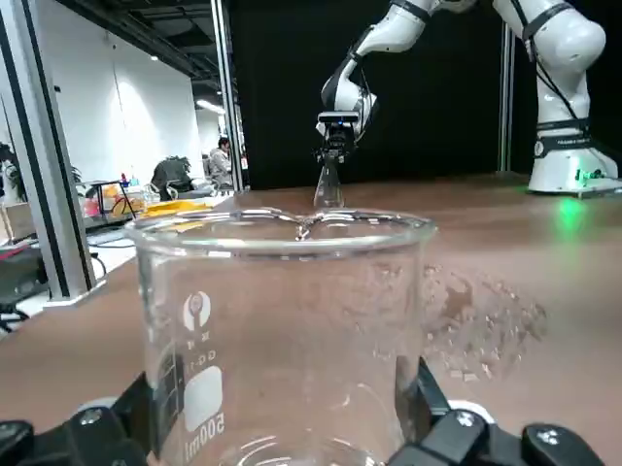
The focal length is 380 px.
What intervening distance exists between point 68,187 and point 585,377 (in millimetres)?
558

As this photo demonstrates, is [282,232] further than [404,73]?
No

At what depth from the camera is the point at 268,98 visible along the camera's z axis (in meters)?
1.579

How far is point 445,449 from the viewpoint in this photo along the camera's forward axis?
80 millimetres

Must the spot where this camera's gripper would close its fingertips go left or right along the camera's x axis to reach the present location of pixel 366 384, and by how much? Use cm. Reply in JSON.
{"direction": "right", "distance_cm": 2.6}

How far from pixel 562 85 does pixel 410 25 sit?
394mm

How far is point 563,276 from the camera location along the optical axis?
1.456ft

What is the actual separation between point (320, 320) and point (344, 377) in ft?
0.075

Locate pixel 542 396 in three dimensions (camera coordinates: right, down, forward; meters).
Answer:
(0.152, 0.105, 0.247)

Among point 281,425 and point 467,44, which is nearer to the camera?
point 281,425

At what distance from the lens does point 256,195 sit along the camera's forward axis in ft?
4.865

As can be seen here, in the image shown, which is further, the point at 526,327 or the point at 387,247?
the point at 526,327

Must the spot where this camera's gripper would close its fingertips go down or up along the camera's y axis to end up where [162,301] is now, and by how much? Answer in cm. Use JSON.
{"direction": "up", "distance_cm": 3.1}

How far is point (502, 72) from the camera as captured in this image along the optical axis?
1.549 meters

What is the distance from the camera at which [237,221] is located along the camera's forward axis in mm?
199

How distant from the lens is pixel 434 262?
0.530 meters

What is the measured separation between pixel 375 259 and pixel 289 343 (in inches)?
1.45

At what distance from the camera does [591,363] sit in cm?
27.7

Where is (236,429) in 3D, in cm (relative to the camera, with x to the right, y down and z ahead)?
(-2.5, 6.3, 12.3)

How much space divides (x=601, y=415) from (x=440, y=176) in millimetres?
1493

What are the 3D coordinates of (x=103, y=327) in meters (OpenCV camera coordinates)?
(-0.227, 0.097, 0.406)

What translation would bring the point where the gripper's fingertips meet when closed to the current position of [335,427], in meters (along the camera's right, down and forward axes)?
(0.016, 0.013, -0.029)

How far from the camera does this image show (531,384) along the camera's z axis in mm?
260

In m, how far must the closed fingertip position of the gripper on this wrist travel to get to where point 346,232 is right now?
0.066

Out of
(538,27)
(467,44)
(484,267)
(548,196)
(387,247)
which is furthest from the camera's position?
(467,44)

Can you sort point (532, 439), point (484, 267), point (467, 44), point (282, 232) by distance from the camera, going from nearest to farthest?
point (532, 439)
point (282, 232)
point (484, 267)
point (467, 44)

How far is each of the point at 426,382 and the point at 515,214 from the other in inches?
30.62
